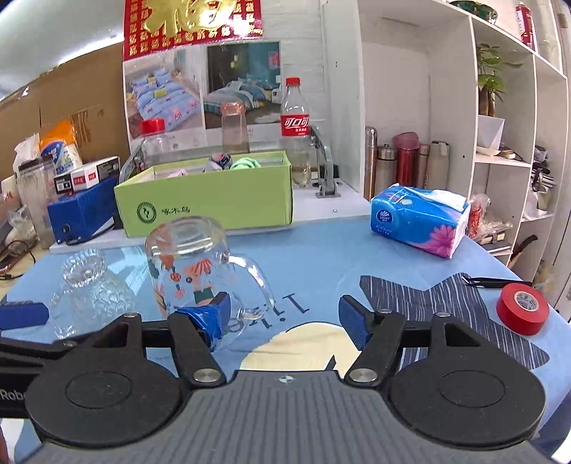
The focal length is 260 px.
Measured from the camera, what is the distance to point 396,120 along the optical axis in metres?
0.669

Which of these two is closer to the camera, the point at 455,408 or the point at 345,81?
the point at 455,408

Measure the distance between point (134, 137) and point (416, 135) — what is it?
0.751 metres

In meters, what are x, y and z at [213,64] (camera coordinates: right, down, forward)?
(-0.178, -0.409, 0.535)

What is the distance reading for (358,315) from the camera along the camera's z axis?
0.102 meters

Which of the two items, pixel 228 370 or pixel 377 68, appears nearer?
pixel 228 370

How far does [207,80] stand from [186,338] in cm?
64.6

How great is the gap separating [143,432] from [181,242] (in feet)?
0.546

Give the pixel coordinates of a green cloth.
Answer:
(245, 163)

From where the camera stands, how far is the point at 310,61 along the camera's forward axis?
576 millimetres

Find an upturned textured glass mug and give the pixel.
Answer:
[88,288]

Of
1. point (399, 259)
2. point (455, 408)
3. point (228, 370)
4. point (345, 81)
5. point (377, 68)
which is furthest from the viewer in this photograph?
point (377, 68)

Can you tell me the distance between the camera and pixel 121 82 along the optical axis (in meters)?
0.507

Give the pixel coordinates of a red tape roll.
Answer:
(521, 309)

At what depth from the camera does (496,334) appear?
18.6cm

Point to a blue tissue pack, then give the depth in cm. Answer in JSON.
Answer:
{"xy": [419, 220], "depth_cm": 32.3}

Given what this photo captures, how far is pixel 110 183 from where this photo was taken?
491mm

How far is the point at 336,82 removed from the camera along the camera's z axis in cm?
55.0

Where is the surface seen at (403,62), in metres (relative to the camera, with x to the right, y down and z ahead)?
(0.331, -0.487, 0.593)

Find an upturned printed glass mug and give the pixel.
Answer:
(192,263)

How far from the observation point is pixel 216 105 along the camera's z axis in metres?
0.583

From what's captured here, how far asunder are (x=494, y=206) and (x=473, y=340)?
101.3cm
